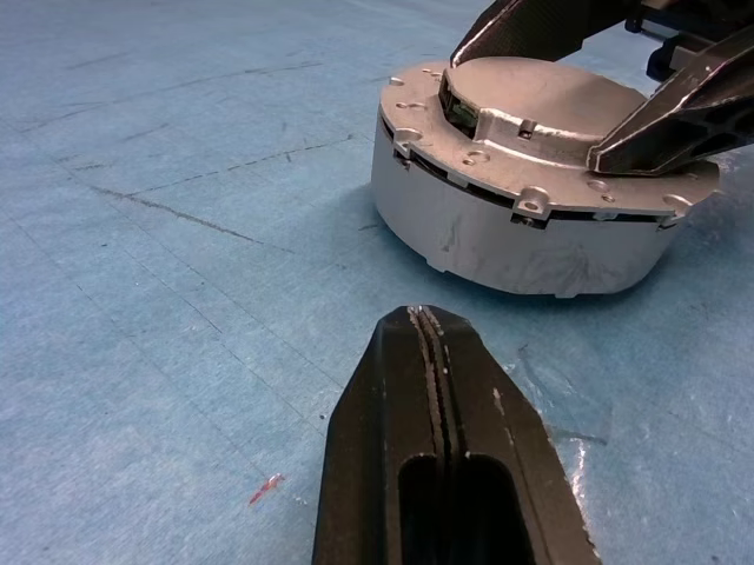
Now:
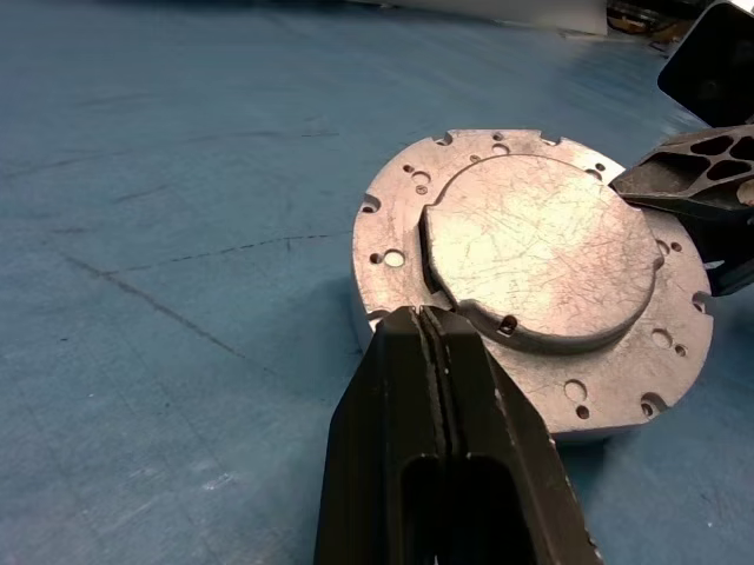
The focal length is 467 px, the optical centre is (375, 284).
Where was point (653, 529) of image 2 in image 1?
[646, 333]
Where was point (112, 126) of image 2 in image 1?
[107, 82]
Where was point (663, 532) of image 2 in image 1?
[655, 334]
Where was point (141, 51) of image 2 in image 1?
[120, 17]
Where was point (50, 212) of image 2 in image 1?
[68, 155]
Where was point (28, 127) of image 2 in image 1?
[31, 92]
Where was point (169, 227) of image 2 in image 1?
[177, 155]
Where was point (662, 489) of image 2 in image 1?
[654, 304]
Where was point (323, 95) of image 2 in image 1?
[301, 34]
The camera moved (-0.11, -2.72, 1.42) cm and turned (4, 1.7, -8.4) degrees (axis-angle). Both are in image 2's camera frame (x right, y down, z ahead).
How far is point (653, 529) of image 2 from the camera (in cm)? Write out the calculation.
Match in image 1: (646, 333)
Lens distortion: small
Corrected for the turn = (646, 333) rotated by (-4, -1.7, 8.4) degrees = (619, 403)
Shift in y = 403 - 529 = -126 px
Pixels from centre = 403 - 284 = 119 px
Depth = (focal length * move down - pixels from centre * move ahead) / shift = (467 * (-2.72) - 119 * 1.42) / (-126) = (-1270.24 - 168.98) / (-126) = -1439.22 / (-126) = 11.4 cm
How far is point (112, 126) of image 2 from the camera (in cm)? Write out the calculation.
Match in image 1: (107, 82)
Lens distortion: small
Corrected for the turn = (107, 82) rotated by (-4, -1.7, 8.4) degrees = (127, 80)
Shift in y = 80 - 126 = -46 px
Pixels from centre = 80 - 284 = -204 px
Depth = (focal length * move down - pixels from centre * move ahead) / shift = (467 * (-2.72) - (-204) * 1.42) / (-46) = (-1270.24 - (-289.68)) / (-46) = -980.56 / (-46) = 21.3 cm
